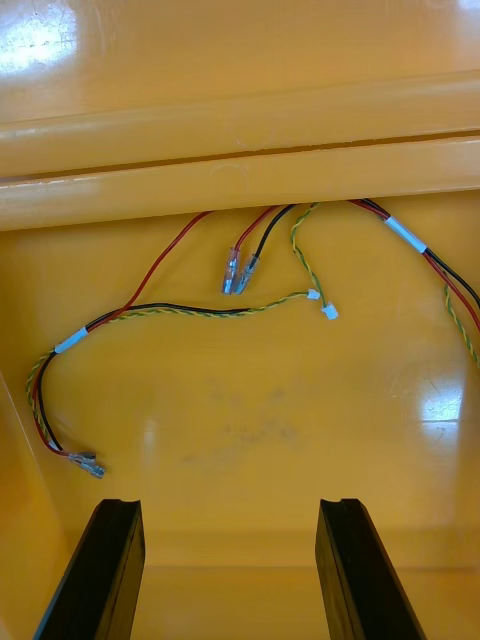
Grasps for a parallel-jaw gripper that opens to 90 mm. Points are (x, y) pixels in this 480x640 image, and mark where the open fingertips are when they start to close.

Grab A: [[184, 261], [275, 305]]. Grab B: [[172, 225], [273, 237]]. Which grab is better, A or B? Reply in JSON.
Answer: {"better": "A", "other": "blocked"}

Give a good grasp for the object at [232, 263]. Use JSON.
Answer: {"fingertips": [[219, 239], [274, 258]]}

